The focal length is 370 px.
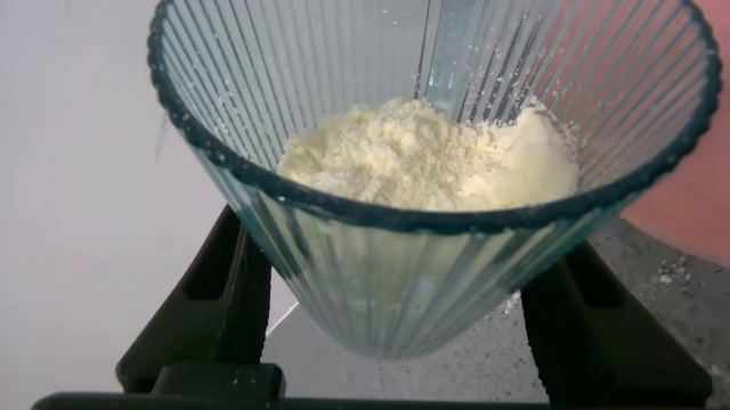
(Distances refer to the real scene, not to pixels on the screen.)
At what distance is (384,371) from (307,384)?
0.19 metres

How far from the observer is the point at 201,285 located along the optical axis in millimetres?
81

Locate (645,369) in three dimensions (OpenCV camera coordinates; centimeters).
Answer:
(5.1, 3.0, 6.5)

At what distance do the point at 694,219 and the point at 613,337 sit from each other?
0.337 feet

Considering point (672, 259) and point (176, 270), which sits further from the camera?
point (176, 270)

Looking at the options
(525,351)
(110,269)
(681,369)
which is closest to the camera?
(681,369)

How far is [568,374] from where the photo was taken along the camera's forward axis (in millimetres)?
79

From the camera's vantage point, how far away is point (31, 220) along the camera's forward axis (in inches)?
12.85

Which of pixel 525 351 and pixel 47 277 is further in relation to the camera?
pixel 47 277

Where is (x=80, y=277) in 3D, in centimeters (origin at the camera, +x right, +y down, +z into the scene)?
(-30.7, 8.2, 40.4)

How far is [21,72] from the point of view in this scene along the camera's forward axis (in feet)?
0.81

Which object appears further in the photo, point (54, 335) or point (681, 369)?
point (54, 335)

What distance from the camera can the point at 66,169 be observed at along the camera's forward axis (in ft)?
0.97

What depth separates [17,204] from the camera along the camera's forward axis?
312mm

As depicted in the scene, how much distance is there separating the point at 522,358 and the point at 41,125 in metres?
0.38

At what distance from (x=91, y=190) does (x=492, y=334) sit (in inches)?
13.66

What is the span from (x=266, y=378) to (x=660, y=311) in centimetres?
20.2

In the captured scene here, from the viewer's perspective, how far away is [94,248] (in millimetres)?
373

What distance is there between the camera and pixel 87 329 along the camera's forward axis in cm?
48.8

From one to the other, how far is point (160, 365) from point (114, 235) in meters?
0.36

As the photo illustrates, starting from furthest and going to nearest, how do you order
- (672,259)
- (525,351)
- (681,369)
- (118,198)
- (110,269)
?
1. (110,269)
2. (118,198)
3. (525,351)
4. (672,259)
5. (681,369)

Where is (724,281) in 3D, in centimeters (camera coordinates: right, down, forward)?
(16.0, 3.4, 16.0)

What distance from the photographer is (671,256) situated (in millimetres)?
177
